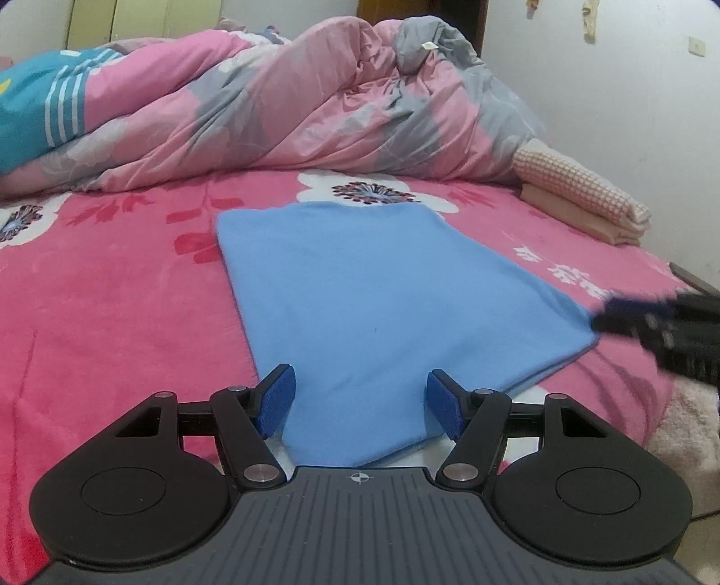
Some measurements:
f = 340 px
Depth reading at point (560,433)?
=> approx. 6.9 cm
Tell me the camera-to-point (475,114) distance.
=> approx. 62.9 cm
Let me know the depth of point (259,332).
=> approx. 18.1 cm
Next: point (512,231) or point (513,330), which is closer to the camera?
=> point (513,330)
